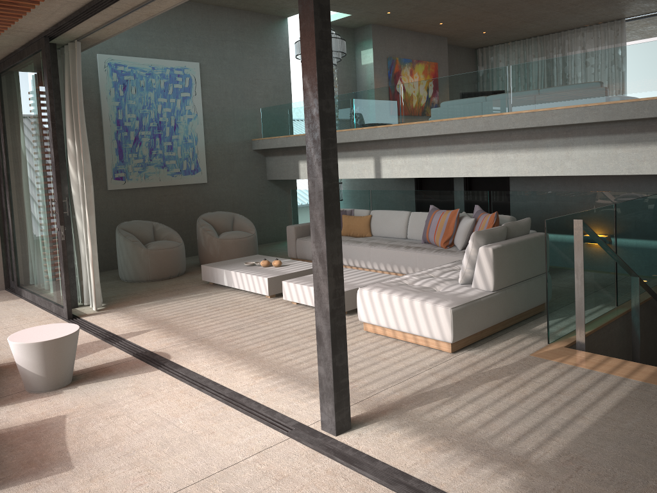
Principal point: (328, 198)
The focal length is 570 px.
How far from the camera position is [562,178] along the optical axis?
325 inches

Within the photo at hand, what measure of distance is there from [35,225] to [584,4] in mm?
10413

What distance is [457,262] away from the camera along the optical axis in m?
5.85

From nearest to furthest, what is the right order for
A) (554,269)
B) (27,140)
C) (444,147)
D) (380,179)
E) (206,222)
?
(554,269) < (27,140) < (444,147) < (206,222) < (380,179)

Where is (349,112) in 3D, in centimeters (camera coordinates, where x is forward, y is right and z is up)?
(885, 33, 134)

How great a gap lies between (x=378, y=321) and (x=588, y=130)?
3.38 metres

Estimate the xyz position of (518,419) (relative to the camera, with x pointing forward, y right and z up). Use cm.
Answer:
(322, 108, -125)

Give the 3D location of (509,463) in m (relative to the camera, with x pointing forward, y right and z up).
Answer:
(2.78, 0.89, -1.30)

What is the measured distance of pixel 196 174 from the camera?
9.65 meters

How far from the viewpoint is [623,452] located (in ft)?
9.27

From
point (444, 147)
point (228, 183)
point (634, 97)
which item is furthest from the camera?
point (228, 183)

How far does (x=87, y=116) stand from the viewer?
8.45 meters

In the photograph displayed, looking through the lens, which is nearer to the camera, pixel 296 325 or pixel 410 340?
pixel 410 340

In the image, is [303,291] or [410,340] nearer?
[410,340]

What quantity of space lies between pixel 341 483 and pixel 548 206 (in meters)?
5.42

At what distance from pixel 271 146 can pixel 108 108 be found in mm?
2764

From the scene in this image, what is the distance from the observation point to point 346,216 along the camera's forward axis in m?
8.30

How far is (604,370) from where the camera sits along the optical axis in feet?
12.7

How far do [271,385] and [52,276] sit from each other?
352cm

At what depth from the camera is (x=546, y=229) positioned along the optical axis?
437 centimetres

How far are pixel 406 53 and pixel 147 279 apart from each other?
780 centimetres

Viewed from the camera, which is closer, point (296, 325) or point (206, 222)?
point (296, 325)

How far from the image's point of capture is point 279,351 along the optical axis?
4590 millimetres
